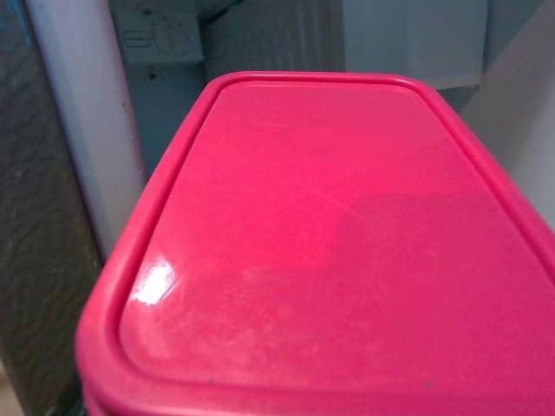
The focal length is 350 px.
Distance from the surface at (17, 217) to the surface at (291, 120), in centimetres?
Approximately 5.6 cm.
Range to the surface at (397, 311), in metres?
Approximately 0.050 m.
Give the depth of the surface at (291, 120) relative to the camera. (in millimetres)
Approximately 78 mm.
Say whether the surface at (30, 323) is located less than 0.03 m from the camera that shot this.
No.
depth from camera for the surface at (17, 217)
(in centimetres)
Approximately 6.3 cm.
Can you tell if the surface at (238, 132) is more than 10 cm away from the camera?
No.
